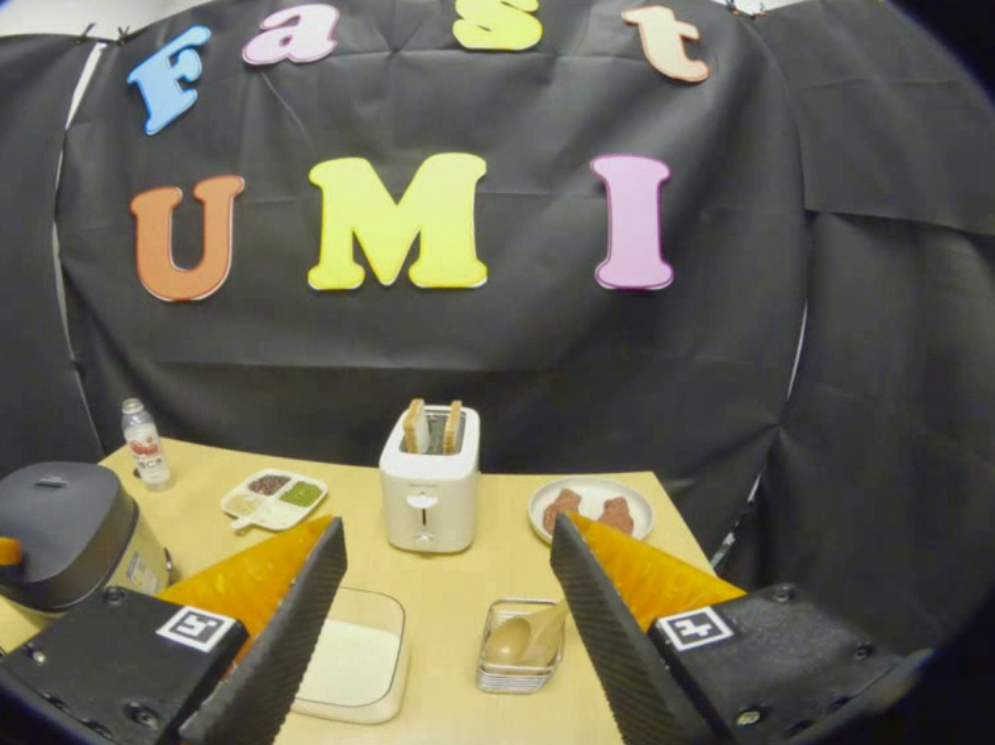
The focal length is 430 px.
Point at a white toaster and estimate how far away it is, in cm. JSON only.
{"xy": [429, 489], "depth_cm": 52.8}
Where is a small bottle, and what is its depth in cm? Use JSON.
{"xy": [145, 443], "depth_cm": 61.3}
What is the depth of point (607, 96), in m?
0.752
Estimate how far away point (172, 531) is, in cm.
55.0
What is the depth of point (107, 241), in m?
0.807
